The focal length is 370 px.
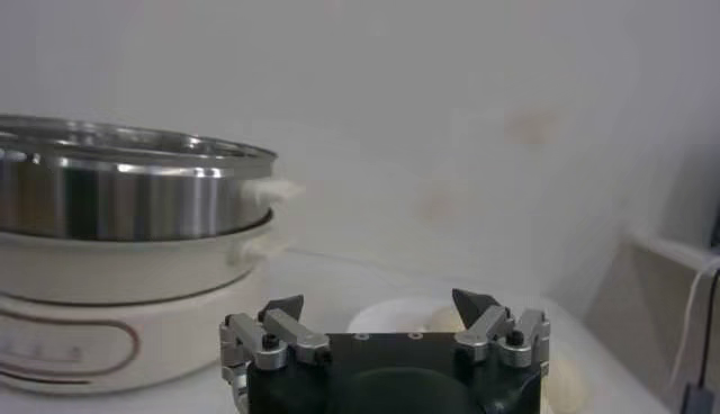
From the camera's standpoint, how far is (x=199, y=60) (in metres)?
0.729

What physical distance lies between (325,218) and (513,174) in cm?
37.3

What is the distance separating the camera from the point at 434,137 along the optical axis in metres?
0.705

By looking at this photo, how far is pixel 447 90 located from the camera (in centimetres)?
68.7

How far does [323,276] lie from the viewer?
0.695 metres

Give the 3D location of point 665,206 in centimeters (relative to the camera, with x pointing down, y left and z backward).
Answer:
(-1.4, -57.1, -69.2)

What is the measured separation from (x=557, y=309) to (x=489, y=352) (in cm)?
66.7

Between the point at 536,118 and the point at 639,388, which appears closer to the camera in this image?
the point at 639,388

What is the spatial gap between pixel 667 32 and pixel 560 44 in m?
0.179

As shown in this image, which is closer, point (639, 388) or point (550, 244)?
point (639, 388)

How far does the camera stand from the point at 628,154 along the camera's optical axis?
26.80 inches

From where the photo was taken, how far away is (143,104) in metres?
0.742

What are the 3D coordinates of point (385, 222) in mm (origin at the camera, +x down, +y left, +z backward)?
(16, -45, -738)

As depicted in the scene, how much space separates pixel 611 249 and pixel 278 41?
76.1 centimetres

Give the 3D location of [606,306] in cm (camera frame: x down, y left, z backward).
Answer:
(18.4, -48.5, -72.9)

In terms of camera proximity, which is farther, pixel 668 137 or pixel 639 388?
pixel 668 137

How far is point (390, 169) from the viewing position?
72.5cm

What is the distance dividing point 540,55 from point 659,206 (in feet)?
1.193

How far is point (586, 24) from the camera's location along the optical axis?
2.128 feet

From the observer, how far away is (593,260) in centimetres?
71.7

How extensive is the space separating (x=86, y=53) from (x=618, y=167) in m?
1.057
